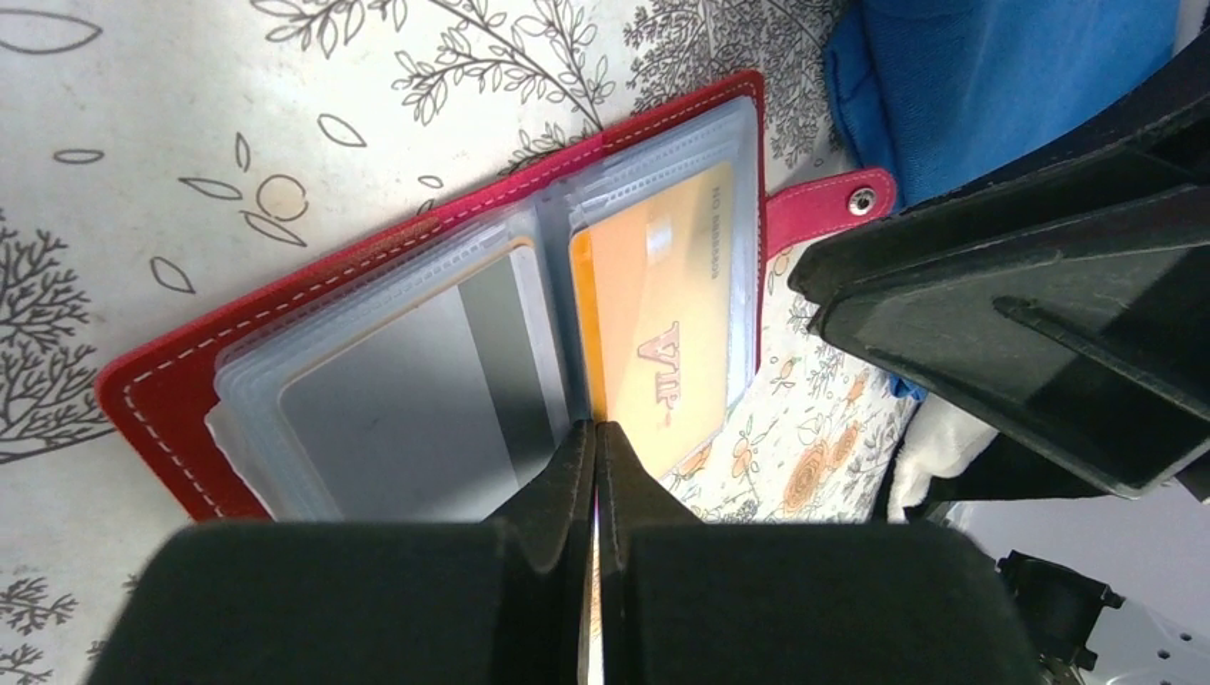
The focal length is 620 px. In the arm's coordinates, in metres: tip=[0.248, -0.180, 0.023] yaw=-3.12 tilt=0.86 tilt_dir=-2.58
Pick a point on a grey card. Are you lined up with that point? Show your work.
Grey card: pixel (400, 414)
Spot straight below the gripper: (560, 403)
Error right in the picture ≈ -0.048 m
Error up in the picture ≈ 0.024 m
Picture right, in the arm's axes = (cos(yaw), sin(yaw)) = (cos(-3.12), sin(-3.12)) = (-1.000, -0.022)
Picture up, in the arm's axes = (-sin(yaw), cos(yaw)) = (0.022, -1.000)
Move = error right × picture right + error up × picture up = -0.048 × (-1.000, -0.022) + 0.024 × (0.022, -1.000) = (0.049, -0.023) m
Goal = tip + move = (0.248, -0.180) + (0.049, -0.023) = (0.297, -0.203) m
Distance to move = √(0.049² + (-0.023)²) = 0.054 m
Lined up (within 0.02 m)? 0.054 ≥ 0.02, so no
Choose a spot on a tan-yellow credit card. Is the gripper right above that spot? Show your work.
Tan-yellow credit card: pixel (664, 328)
Spot straight below the gripper: (560, 403)
Error right in the picture ≈ 0.023 m
Error up in the picture ≈ 0.018 m
Picture right, in the arm's axes = (cos(yaw), sin(yaw)) = (cos(-3.12), sin(-3.12)) = (-1.000, -0.022)
Picture up, in the arm's axes = (-sin(yaw), cos(yaw)) = (0.022, -1.000)
Move = error right × picture right + error up × picture up = 0.023 × (-1.000, -0.022) + 0.018 × (0.022, -1.000) = (-0.023, -0.019) m
Goal = tip + move = (0.248, -0.180) + (-0.023, -0.019) = (0.225, -0.199) m
Distance to move = √((-0.023)² + (-0.019)²) = 0.030 m
Lined up (within 0.02 m)? 0.030 ≥ 0.02, so no
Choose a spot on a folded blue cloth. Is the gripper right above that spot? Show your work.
Folded blue cloth: pixel (999, 72)
Spot straight below the gripper: (560, 403)
Error right in the picture ≈ 0.167 m
Error up in the picture ≈ 0.075 m
Picture right, in the arm's axes = (cos(yaw), sin(yaw)) = (cos(-3.12), sin(-3.12)) = (-1.000, -0.022)
Picture up, in the arm's axes = (-sin(yaw), cos(yaw)) = (0.022, -1.000)
Move = error right × picture right + error up × picture up = 0.167 × (-1.000, -0.022) + 0.075 × (0.022, -1.000) = (-0.165, -0.079) m
Goal = tip + move = (0.248, -0.180) + (-0.165, -0.079) = (0.083, -0.259) m
Distance to move = √((-0.165)² + (-0.079)²) = 0.183 m
Lined up (within 0.02 m)? 0.183 ≥ 0.02, so no
